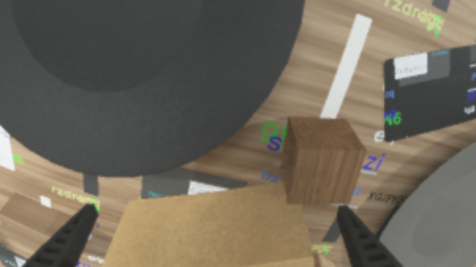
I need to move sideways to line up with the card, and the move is 128 mm to the right.
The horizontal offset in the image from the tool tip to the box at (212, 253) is 4 mm to the left.
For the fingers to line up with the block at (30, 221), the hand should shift 150 mm to the left.
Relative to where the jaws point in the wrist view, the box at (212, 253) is 48 mm down.
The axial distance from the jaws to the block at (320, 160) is 37 mm.
